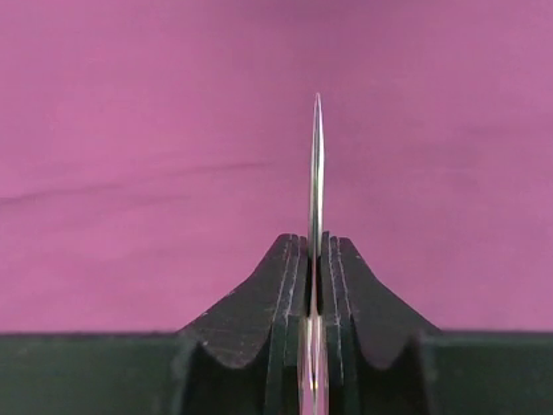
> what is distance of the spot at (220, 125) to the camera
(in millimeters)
238 mm
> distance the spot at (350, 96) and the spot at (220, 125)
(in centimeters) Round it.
6 cm
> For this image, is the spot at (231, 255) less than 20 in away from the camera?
Yes
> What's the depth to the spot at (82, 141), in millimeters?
229 mm
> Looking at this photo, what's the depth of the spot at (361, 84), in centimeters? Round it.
24 cm
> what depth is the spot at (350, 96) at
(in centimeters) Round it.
24 cm
